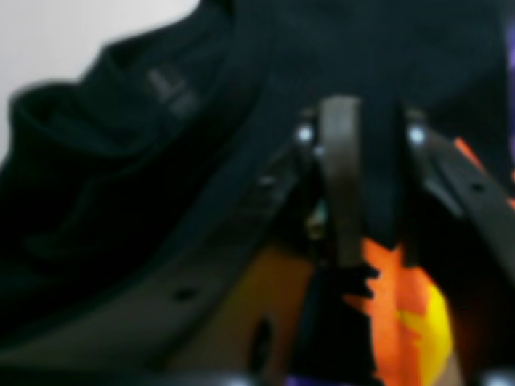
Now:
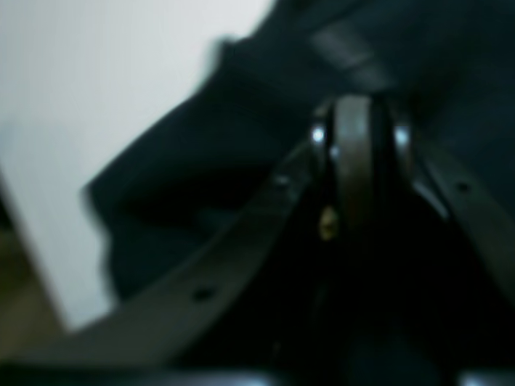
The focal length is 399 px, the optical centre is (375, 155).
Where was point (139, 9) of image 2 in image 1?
[109, 12]
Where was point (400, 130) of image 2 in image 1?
on the gripper
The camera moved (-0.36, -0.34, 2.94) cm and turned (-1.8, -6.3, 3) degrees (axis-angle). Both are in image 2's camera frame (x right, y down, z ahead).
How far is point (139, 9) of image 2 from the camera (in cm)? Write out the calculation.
Same point in image 1: (109, 12)
Lens distortion: small
With the camera's turn undone = (109, 12) rotated by (1.8, 6.3, -3) degrees = (159, 20)
Parallax in x = 159 - 139 = 20 px
Pixels from centre = 159 - 375 = -216 px
Depth = (focal length * move right - pixels from centre * move ahead) / parallax = (399 * (-0.36) - (-216) * 2.94) / 20 = (-143.64 - (-635.04)) / 20 = 491.4 / 20 = 24.6 cm
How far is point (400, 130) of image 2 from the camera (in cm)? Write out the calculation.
Same point in image 1: it moves with the camera, so can't triangulate
Depth ≈ 9.6 cm
